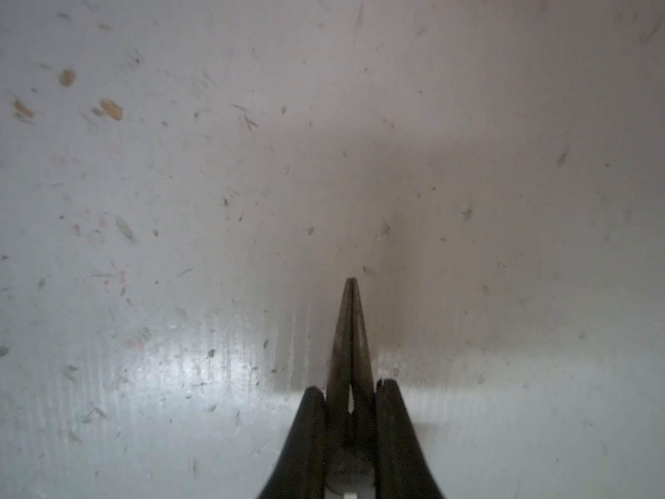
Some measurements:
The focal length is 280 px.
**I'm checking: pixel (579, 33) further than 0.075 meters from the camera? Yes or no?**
Yes.

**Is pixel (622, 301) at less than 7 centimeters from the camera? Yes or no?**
No.

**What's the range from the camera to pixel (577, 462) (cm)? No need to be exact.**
Approximately 13 centimeters.

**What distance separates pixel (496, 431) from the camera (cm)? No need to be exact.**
Approximately 12 centimeters.

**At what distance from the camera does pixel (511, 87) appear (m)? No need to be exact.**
Approximately 0.10 meters.

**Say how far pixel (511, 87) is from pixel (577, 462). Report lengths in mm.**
Approximately 160 millimeters.

